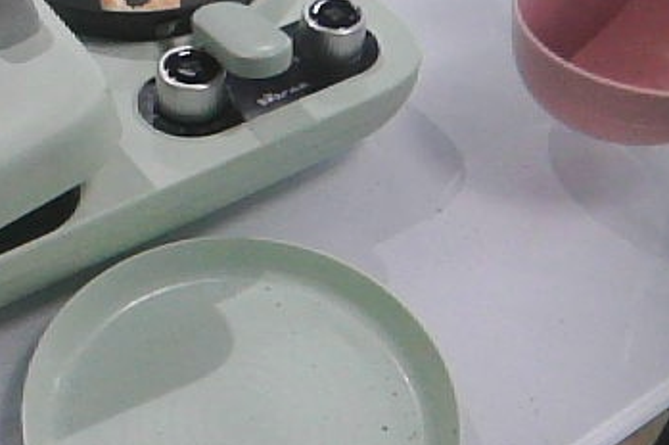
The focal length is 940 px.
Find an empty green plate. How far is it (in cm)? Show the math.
Position in the image: (242, 398)
Edge pixels: (37, 348), (459, 440)
Span in the image = sqrt((459 - 37)**2 + (440 - 348)**2) = 432 px
Real span ~ 18.6 cm
Distance from the camera = focal length * real span / span in the image = 940 * 18.6 / 432 = 40.5 cm
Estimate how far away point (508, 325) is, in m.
0.45
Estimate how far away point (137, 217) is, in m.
0.42
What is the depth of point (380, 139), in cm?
53.0
